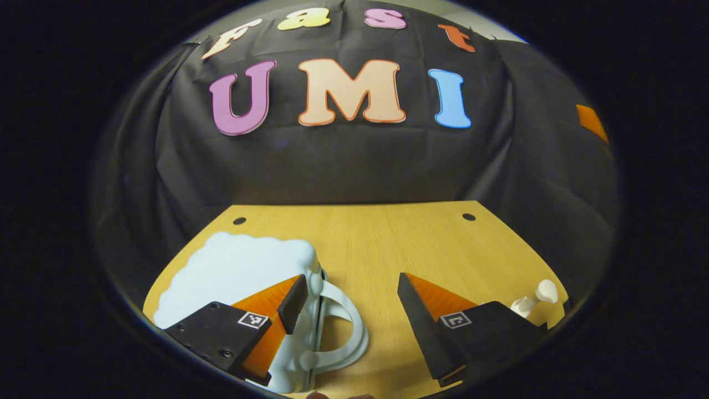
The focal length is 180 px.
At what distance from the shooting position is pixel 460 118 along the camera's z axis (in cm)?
50.1

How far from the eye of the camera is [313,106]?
0.47 meters

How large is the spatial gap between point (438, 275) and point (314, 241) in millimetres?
323

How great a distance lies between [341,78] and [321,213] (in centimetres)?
51.4

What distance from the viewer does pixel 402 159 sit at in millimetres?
575

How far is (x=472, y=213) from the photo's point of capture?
55.2cm

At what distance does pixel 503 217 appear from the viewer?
1.907 feet

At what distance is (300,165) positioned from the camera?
1.865 ft

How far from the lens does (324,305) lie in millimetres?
195

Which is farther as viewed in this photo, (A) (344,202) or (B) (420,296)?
(A) (344,202)

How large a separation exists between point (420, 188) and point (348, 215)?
29.8cm

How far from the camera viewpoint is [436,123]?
0.52m

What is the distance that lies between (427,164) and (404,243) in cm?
34.4

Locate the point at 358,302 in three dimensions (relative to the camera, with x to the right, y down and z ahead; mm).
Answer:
(8, 208, 277)

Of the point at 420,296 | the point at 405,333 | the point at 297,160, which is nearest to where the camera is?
the point at 420,296

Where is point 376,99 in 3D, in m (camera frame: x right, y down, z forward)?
(0.071, -0.371, 0.471)

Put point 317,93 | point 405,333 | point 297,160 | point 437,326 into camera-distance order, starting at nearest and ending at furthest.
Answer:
point 437,326 < point 405,333 < point 317,93 < point 297,160

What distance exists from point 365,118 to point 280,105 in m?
0.28

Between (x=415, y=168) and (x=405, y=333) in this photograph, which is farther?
(x=415, y=168)

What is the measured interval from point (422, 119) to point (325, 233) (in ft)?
1.71

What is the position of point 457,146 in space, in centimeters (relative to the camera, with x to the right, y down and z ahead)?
(38.5, -23.9, 55.3)

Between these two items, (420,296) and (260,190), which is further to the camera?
(260,190)

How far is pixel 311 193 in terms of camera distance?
0.63m
